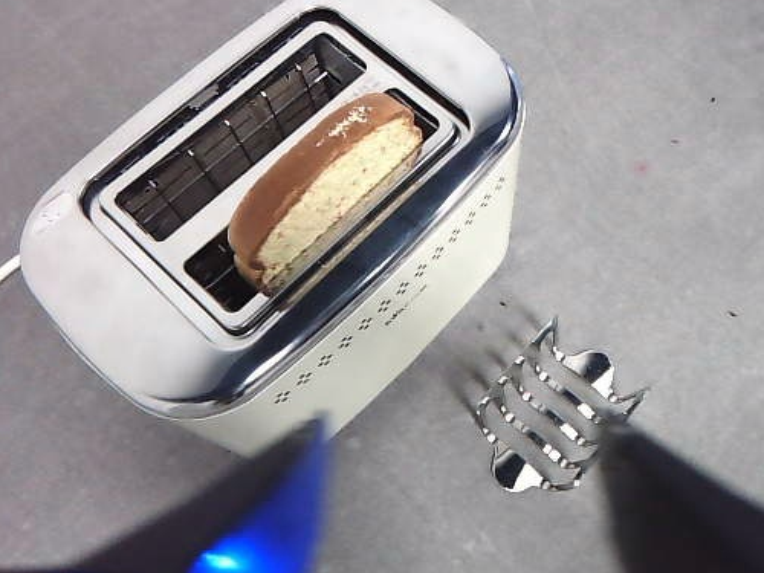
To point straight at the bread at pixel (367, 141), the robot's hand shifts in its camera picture up.
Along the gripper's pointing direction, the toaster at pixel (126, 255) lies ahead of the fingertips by 20.1 centimeters.
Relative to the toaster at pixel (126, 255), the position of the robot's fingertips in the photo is lower.
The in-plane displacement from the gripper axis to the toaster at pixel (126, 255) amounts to 15.9 centimeters left and 2.7 centimeters down.
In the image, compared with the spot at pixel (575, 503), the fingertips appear higher.
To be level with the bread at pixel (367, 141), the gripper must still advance 18.8 centimeters.
